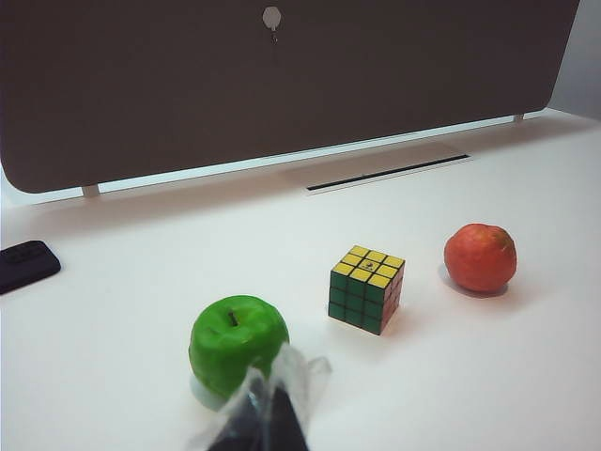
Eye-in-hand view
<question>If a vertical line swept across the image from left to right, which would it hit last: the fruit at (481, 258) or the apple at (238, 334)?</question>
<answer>The fruit</answer>
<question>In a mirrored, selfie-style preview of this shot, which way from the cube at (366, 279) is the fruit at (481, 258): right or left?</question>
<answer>Left</answer>
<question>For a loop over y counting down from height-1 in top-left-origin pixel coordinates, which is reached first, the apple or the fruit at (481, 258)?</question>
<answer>The apple</answer>
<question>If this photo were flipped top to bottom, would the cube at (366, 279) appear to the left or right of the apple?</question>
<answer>Right</answer>
